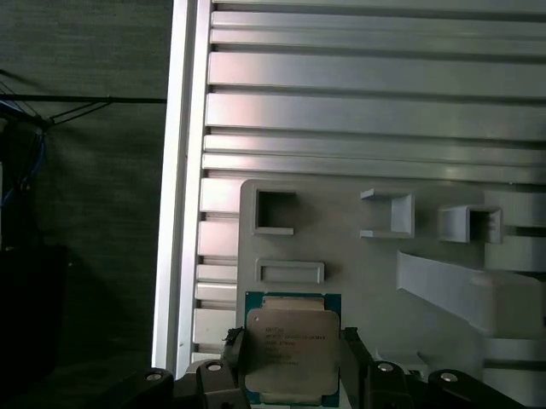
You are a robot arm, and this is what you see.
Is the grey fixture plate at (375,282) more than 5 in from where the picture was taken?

yes

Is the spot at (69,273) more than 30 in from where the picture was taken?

yes

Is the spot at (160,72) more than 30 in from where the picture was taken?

yes

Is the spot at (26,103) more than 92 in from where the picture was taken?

no

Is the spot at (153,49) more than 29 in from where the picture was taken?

yes

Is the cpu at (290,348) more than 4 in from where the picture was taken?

yes

